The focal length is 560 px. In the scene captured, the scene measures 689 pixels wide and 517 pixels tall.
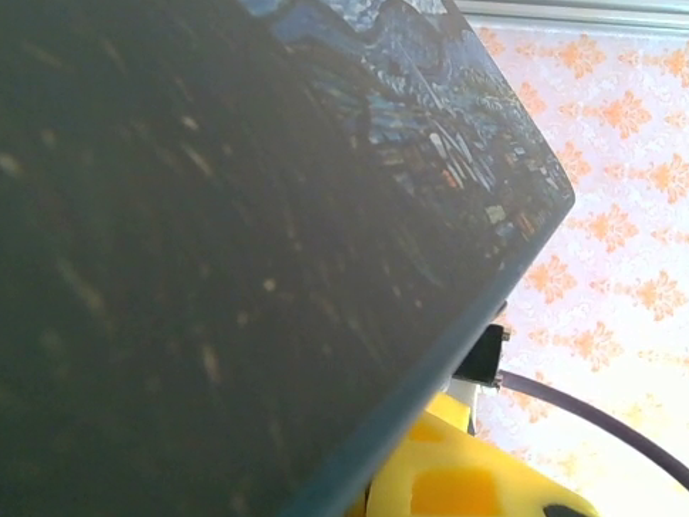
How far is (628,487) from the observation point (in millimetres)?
655

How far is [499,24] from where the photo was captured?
709mm

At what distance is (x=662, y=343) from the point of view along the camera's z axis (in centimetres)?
65.6

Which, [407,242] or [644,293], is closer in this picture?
[407,242]

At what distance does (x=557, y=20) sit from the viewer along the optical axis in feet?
2.261

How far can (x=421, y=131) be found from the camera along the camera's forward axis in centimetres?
8.3

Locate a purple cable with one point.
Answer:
(627,439)

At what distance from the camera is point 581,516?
62 millimetres

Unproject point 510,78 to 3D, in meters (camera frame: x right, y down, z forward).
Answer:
(0.213, -0.231, 0.709)

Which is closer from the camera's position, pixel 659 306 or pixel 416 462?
pixel 416 462

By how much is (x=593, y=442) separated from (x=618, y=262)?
0.704 feet

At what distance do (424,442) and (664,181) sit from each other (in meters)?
0.706

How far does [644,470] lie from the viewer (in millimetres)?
653

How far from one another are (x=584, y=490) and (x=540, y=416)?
95 mm

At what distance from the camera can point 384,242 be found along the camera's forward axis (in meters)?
0.067

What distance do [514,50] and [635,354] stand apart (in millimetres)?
403

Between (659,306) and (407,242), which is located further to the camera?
(659,306)

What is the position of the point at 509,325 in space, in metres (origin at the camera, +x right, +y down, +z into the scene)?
(0.201, 0.082, 0.688)
